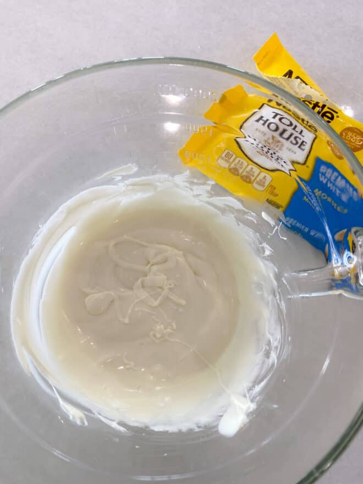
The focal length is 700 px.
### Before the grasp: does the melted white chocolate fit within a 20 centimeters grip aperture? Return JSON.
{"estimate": true}

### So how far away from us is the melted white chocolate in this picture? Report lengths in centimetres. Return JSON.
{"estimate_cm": 36.5}

